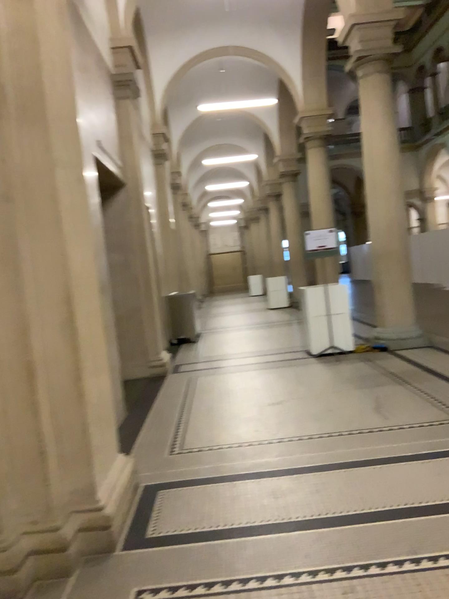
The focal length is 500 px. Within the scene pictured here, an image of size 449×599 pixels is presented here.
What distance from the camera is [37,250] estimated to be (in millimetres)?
2602

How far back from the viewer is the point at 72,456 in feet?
8.89

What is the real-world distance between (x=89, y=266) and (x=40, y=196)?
51 cm

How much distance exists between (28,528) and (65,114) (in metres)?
2.23

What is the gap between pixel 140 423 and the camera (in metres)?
4.77

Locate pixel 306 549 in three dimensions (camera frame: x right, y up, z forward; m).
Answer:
(0.39, -1.22, 2.43)

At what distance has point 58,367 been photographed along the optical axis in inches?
104

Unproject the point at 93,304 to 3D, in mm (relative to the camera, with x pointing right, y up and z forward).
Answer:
(-801, -39, 3047)

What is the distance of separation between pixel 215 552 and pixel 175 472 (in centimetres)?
107

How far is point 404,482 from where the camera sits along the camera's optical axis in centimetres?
301

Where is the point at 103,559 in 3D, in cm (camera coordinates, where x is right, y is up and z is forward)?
(-63, -133, 256)

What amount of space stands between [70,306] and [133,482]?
1.46 metres

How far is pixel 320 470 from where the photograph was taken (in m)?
3.31

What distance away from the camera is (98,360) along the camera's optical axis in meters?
3.04

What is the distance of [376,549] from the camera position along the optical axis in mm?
2371

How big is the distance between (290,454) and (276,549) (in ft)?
4.01

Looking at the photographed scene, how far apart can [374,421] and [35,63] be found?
3.51 metres

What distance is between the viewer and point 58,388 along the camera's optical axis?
2.64 meters
